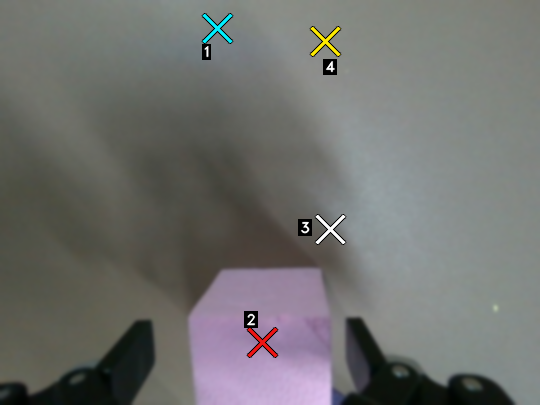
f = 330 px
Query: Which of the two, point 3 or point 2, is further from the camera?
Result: Point 3.
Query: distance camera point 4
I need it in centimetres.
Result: 17 cm.
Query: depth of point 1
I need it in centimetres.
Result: 18 cm.
